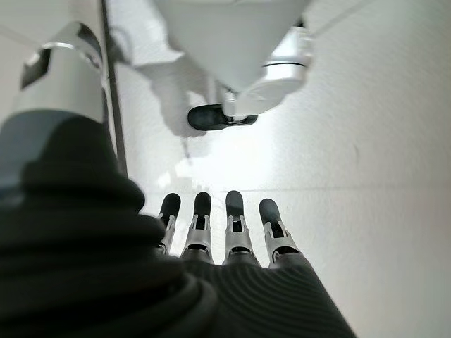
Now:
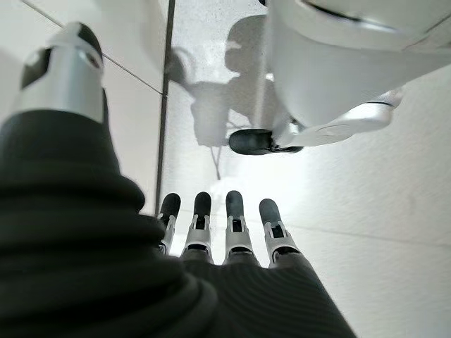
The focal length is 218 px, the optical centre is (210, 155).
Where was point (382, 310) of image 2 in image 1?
[342, 250]
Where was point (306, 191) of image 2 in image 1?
[265, 157]
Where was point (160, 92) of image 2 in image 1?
[107, 77]
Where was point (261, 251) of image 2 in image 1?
hidden
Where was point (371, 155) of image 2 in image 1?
[317, 115]
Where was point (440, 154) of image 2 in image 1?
[375, 105]
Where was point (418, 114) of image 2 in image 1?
[353, 71]
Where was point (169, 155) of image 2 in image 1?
[129, 143]
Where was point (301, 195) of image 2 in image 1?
[262, 161]
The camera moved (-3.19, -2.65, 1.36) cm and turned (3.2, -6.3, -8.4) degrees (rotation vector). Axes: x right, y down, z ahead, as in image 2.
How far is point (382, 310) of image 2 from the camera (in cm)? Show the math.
Same point in image 1: (342, 250)
Lens distortion: too large to triangulate
Estimated depth: about 54.4 cm
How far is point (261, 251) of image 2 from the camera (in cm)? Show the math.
Same point in image 1: hidden, so can't triangulate
Estimated depth: about 57.1 cm
